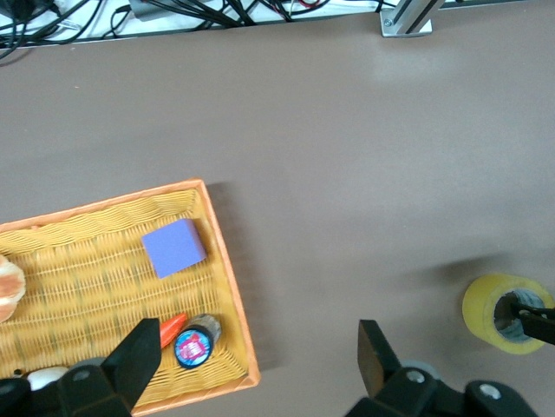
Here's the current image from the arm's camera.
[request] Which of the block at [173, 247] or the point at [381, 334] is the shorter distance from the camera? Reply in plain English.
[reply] When the block at [173, 247] and the point at [381, 334] are compared by distance to the camera, the closer is the point at [381, 334].
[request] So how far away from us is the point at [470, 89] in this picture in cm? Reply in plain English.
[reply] Measured from the camera, the point at [470, 89] is 53.5 centimeters away.
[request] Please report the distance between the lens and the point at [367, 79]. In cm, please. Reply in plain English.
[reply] The camera's distance to the point at [367, 79] comes out to 52.6 centimeters.
